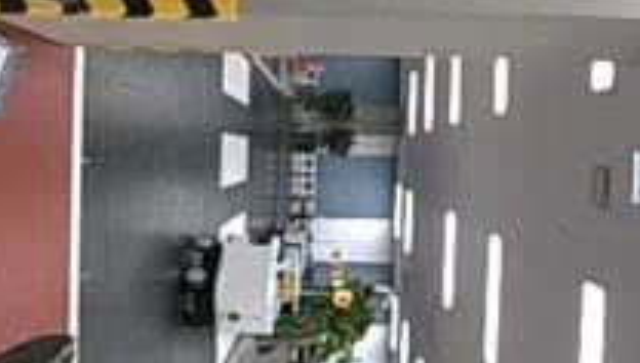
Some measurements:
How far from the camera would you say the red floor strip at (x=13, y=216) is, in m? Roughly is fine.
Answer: 2.32
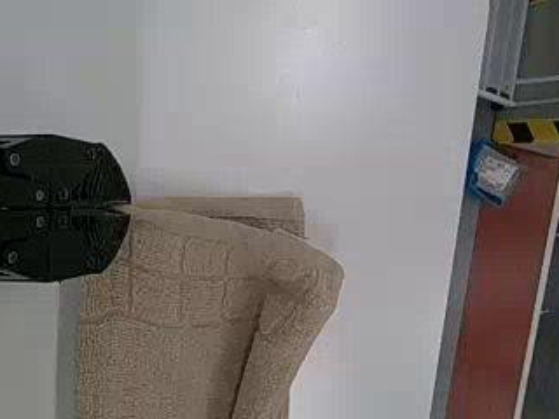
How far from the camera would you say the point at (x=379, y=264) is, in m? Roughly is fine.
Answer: 0.34
